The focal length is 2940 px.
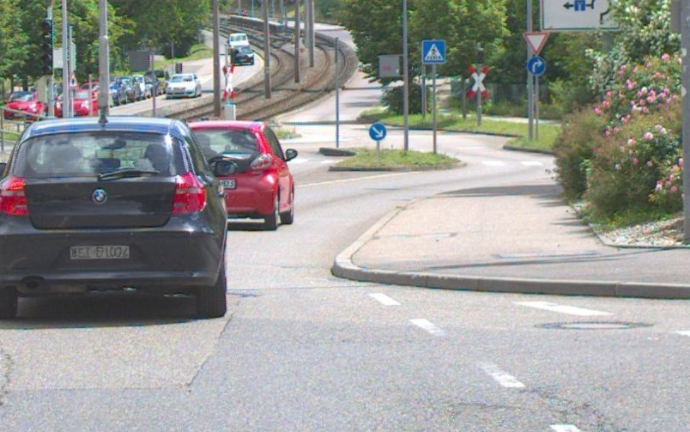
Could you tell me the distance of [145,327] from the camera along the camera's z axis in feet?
65.5

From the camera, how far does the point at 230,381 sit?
53.6 ft

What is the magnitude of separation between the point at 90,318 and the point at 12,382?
463cm

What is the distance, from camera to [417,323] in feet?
66.3

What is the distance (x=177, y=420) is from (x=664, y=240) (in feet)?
47.7

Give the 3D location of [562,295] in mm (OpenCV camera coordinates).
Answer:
(1687, 614, 22982)

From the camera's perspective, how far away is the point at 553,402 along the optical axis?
15.2 meters

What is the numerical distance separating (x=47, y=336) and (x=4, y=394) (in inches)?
143

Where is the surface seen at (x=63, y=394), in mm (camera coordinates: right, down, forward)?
(-1513, 952, 15759)

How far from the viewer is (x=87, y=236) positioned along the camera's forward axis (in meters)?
19.5

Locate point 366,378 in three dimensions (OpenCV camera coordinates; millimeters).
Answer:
(119, 904, 16520)

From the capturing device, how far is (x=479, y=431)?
1406 centimetres

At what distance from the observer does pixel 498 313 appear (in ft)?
69.8

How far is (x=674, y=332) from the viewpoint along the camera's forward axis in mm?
19047

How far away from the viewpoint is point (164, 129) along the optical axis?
1994cm
